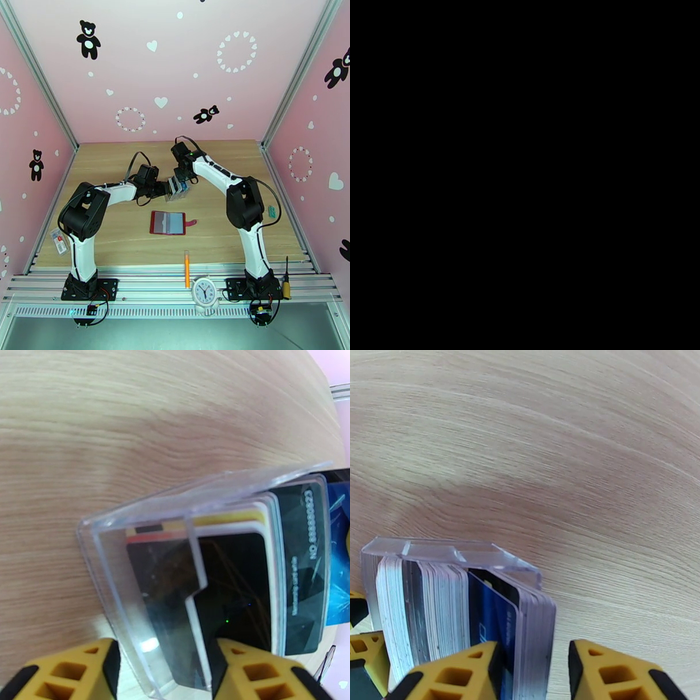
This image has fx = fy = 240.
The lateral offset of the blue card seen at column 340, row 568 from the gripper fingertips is 91mm to the right.
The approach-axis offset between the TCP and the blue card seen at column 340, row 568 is 18mm.
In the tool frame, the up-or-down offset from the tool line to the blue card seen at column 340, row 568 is 22mm up.
